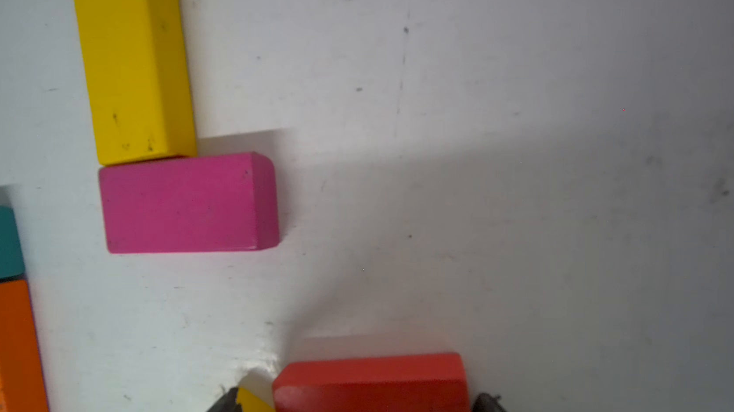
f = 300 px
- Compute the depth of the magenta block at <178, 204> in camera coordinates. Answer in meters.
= 0.095
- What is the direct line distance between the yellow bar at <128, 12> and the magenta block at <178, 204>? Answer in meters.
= 0.058
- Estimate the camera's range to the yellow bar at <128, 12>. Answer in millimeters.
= 93
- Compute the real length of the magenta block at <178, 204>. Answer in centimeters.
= 6.1
